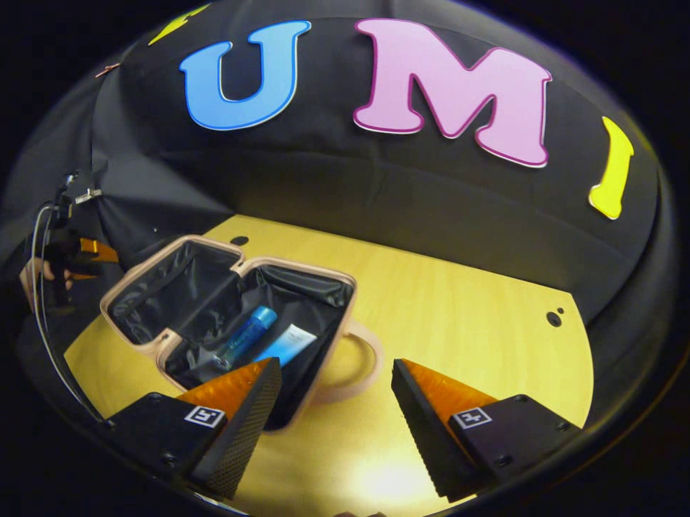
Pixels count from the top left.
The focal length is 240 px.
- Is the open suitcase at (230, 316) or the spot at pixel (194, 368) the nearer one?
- The spot at pixel (194, 368)
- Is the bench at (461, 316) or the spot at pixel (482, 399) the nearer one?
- The spot at pixel (482, 399)
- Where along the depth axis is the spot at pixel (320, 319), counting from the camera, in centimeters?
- 39.1 cm
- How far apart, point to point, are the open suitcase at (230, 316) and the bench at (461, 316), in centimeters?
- 45.3 cm
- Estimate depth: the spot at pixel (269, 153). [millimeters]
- 443 mm
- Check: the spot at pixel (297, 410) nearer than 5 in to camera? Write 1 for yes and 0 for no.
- 0
